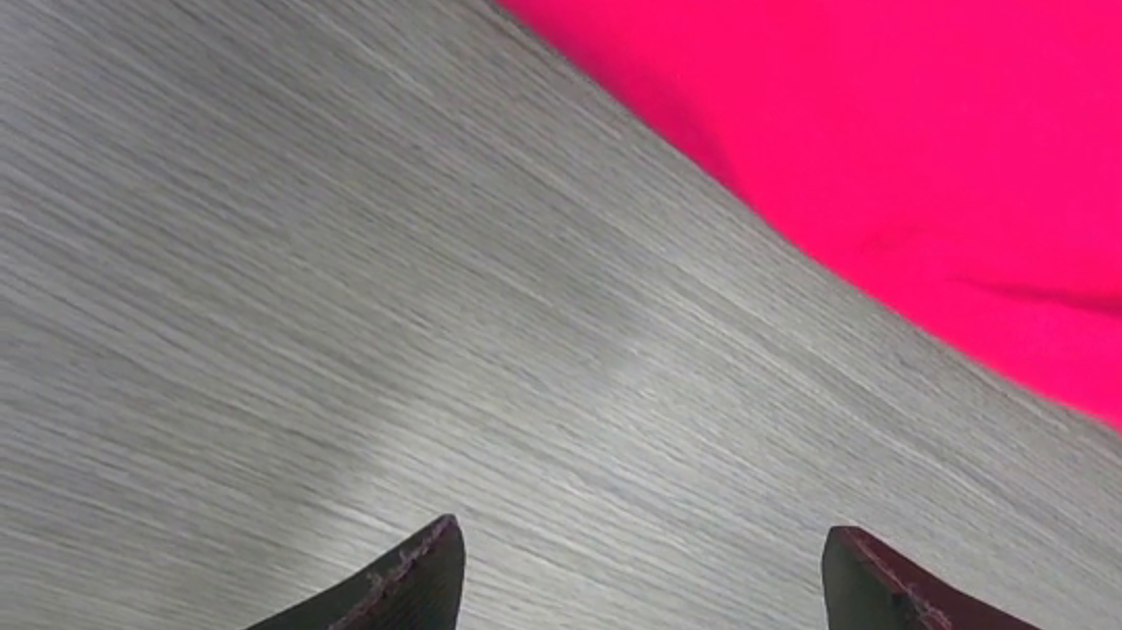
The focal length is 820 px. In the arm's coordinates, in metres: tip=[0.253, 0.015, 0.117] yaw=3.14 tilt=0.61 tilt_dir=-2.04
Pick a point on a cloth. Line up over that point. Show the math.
Cloth: at (1052, 140)
Going straight down, the gripper lands at: (546, 385)
Offset right in the picture ≈ 0.163 m
Offset up in the picture ≈ 0.070 m
Picture right, in the arm's axes = (cos(yaw), sin(yaw)) = (cos(3.14), sin(3.14)) = (-1.000, 0.002)
Picture up, in the arm's axes = (-sin(yaw), cos(yaw)) = (-0.002, -1.000)
Move = offset right × picture right + offset up × picture up = 0.163 × (-1.000, 0.002) + 0.070 × (-0.002, -1.000) = (-0.163, -0.070) m
Goal = tip + move = (0.253, 0.015) + (-0.163, -0.070) = (0.090, -0.055) m
Length of the move = √((-0.163)² + (-0.070)²) = 0.177 m
Lined up already (within 0.02 m)? 0.177 ≥ 0.02, so no
